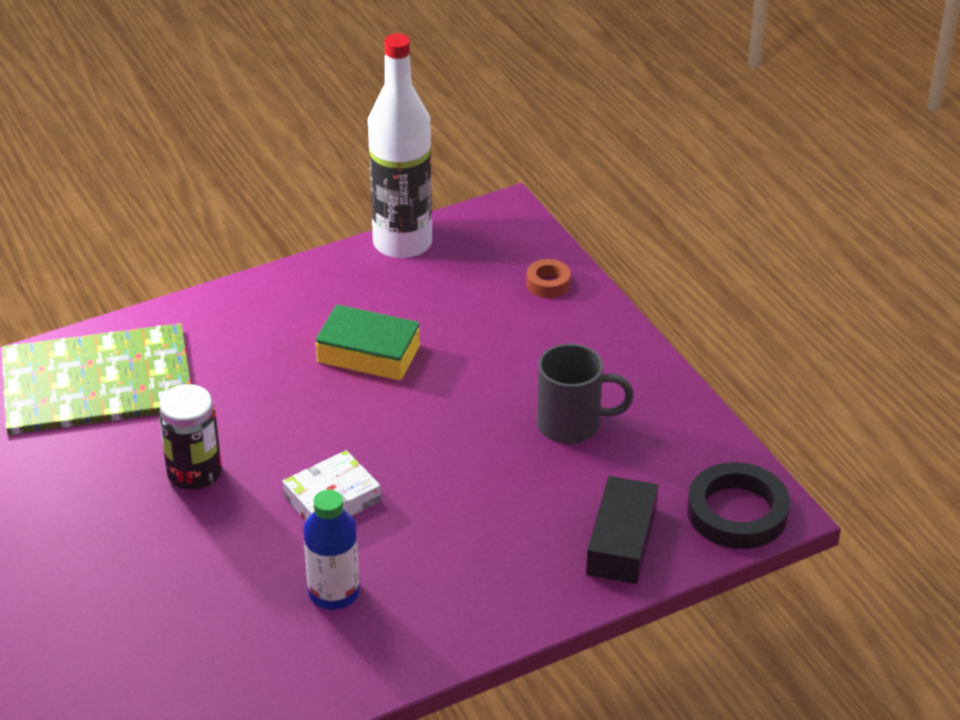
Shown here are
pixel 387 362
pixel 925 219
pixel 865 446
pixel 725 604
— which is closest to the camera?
pixel 387 362

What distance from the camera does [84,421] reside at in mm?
2340

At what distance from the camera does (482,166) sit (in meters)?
3.907

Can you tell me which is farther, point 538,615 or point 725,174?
point 725,174

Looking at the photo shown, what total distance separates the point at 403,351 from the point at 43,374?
0.428 m

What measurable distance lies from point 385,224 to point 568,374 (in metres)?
0.357

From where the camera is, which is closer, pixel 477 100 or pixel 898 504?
pixel 898 504

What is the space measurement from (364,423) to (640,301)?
133.4 cm

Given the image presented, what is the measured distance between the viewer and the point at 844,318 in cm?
356.6

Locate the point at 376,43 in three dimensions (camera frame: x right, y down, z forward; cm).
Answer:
(-21.7, -66.4, 423.6)

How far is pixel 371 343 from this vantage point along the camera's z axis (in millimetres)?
2396

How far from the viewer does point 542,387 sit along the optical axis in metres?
2.289

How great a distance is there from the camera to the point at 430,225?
101.60 inches

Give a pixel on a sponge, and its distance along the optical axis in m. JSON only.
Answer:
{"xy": [368, 342], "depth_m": 2.397}

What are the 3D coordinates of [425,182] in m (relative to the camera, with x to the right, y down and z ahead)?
(-0.068, -0.222, 2.522)

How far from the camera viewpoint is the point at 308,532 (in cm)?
207.4

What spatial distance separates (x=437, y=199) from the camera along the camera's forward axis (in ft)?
12.553

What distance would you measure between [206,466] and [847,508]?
1322 mm
